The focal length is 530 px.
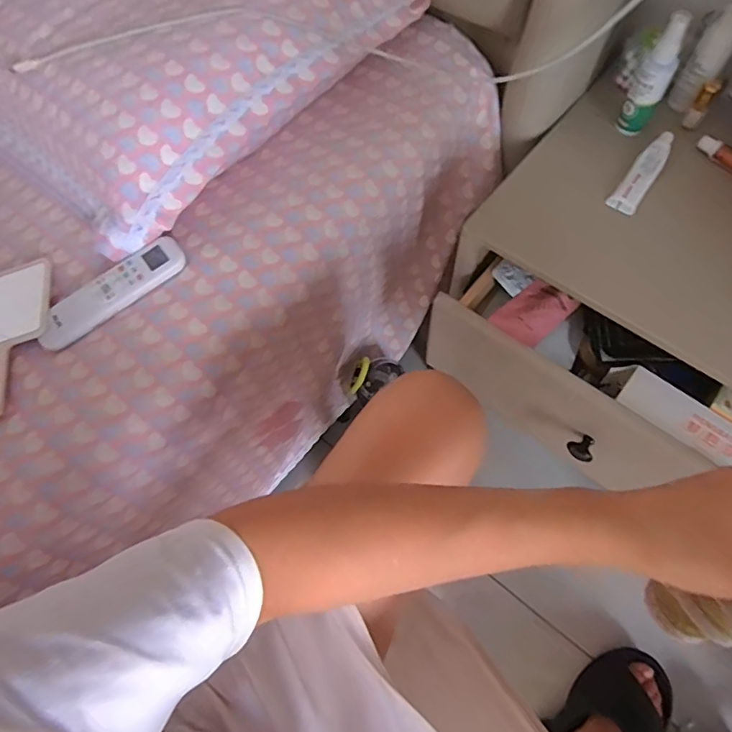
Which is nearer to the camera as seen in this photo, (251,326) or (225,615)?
(225,615)

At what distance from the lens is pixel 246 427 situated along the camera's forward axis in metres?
0.561

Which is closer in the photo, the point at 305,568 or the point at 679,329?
the point at 305,568

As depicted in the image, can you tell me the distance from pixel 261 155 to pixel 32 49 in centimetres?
23.9

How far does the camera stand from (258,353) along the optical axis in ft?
1.642

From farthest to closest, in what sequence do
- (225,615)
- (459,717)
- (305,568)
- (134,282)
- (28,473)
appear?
(459,717)
(134,282)
(28,473)
(305,568)
(225,615)

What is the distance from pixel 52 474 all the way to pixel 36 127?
33.9 cm

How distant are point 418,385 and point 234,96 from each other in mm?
314

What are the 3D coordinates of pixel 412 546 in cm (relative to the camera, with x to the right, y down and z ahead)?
(2.5, 9.7, 28.3)

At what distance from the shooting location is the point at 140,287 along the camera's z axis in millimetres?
473

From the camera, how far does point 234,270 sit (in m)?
0.486

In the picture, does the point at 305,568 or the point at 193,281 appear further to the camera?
the point at 193,281

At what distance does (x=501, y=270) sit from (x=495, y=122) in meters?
0.170

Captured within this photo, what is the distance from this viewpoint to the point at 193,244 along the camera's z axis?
1.649 feet

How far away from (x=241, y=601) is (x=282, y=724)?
0.519 ft

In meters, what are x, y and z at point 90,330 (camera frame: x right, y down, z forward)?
(-0.245, -0.032, 0.471)

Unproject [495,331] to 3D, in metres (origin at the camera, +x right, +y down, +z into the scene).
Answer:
(0.142, -0.038, 0.583)

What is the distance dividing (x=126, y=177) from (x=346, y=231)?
202 mm

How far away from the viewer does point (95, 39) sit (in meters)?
0.493

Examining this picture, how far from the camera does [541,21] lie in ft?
1.649

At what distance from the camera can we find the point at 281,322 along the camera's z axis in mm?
503

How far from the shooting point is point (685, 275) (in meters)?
0.533

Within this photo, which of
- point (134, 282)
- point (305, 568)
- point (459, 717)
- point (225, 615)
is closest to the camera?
point (225, 615)
